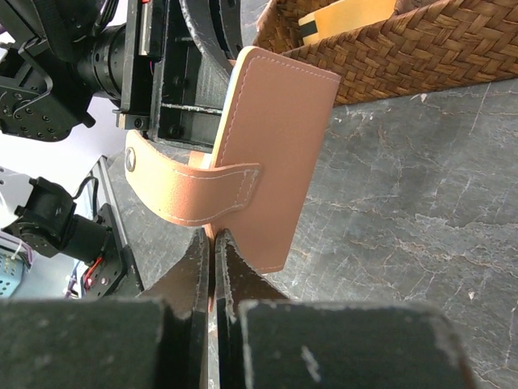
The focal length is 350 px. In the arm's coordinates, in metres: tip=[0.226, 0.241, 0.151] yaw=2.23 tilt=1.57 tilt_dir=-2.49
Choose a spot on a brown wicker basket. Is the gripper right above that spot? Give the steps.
Brown wicker basket: pixel (460, 42)
Where the gripper would land: (213, 234)
Offset right in the image ~ 0.129 m
Offset up in the image ~ 0.138 m
Image right, in the arm's axes = (cos(yaw), sin(yaw)) = (cos(2.23), sin(2.23)) = (-0.612, 0.790)
Image up, in the arm's axes = (-sin(yaw), cos(yaw)) = (-0.790, -0.612)
Move = offset right * image right + offset up * image up = 0.129 * (-0.612, 0.790) + 0.138 * (-0.790, -0.612) = (-0.188, 0.017) m
Target = tip + move = (0.226, 0.241) + (-0.188, 0.017) = (0.038, 0.258) m
Distance to move = sqrt((-0.188)**2 + 0.017**2) = 0.189 m
Lined up (within 0.02 m)? 0.189 >= 0.02, so no
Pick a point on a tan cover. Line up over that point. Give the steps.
Tan cover: pixel (241, 194)
Where the gripper would land: (213, 234)
Offset right in the image ~ 0.026 m
Offset up in the image ~ 0.000 m
Image right, in the arm's axes = (cos(yaw), sin(yaw)) = (cos(2.23), sin(2.23)) = (-0.612, 0.790)
Image up, in the arm's axes = (-sin(yaw), cos(yaw)) = (-0.790, -0.612)
Move = offset right * image right + offset up * image up = 0.026 * (-0.612, 0.790) + 0.000 * (-0.790, -0.612) = (-0.016, 0.021) m
Target = tip + move = (0.226, 0.241) + (-0.016, 0.021) = (0.210, 0.262) m
Distance to move = sqrt((-0.016)**2 + 0.021**2) = 0.026 m
Lined up already (within 0.02 m)? 0.026 >= 0.02, so no
